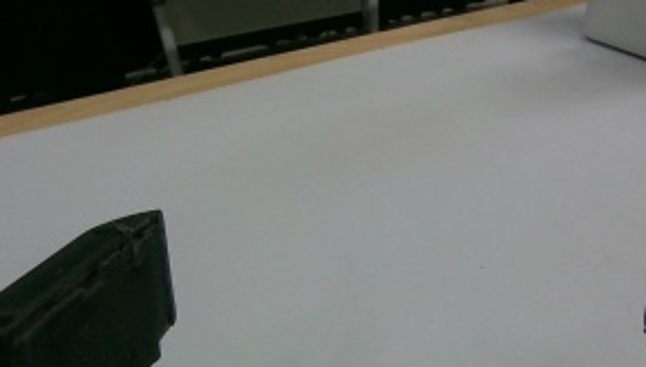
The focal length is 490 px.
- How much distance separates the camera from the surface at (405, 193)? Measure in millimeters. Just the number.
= 273
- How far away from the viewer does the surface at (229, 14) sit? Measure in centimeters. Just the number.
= 171.4
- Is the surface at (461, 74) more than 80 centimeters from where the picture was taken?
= No.
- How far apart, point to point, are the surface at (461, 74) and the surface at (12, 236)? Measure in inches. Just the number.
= 13.1
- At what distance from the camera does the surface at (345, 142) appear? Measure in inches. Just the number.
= 12.9
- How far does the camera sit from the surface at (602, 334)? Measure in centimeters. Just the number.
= 18.4
